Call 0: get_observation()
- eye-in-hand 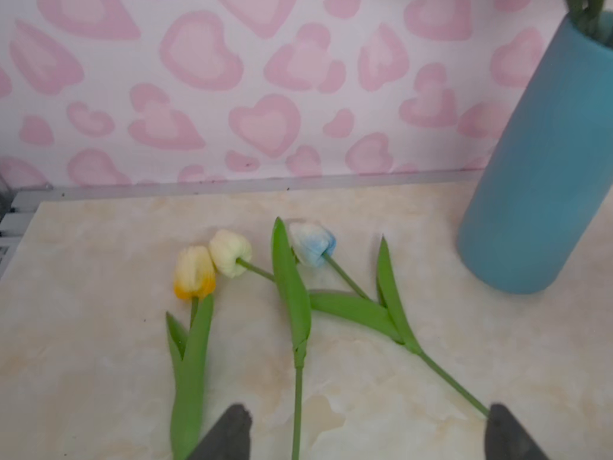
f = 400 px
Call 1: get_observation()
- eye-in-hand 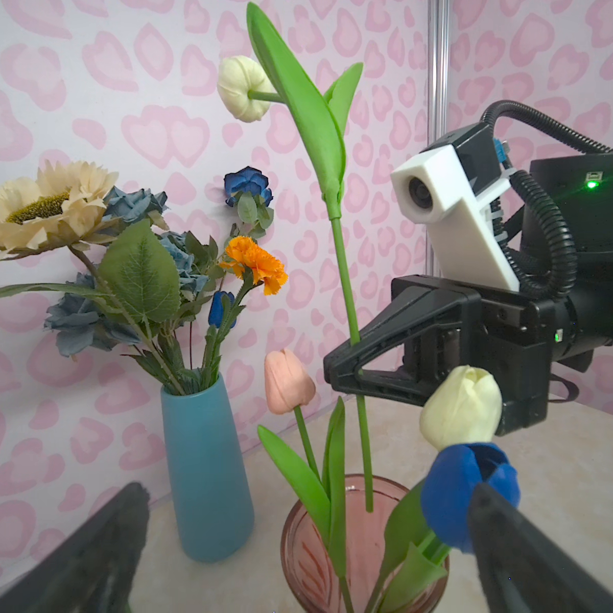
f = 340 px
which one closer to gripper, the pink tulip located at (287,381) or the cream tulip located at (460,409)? The cream tulip
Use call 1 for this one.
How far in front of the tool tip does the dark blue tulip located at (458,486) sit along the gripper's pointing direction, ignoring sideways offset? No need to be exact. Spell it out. One inch
